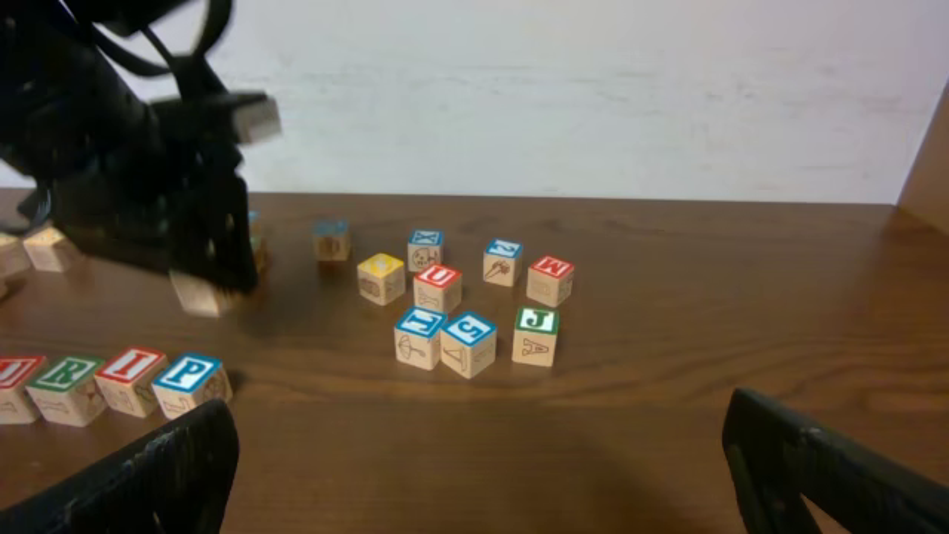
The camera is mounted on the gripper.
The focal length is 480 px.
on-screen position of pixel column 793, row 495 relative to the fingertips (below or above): Below
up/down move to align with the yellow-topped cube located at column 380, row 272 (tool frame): Down 102 mm
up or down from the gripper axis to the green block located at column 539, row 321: Down
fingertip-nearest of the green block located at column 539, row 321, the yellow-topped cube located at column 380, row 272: The green block
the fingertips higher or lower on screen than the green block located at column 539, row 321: Lower
